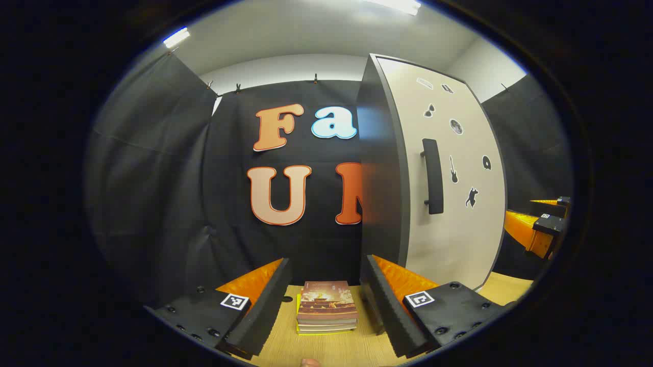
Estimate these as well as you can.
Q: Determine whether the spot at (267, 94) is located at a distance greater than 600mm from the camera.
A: yes
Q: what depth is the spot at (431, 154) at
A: about 233mm
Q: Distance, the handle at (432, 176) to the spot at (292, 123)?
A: about 756mm
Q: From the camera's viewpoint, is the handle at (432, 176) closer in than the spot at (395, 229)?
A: yes
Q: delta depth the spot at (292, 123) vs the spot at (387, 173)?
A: about 443mm
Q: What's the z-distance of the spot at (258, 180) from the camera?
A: about 744mm
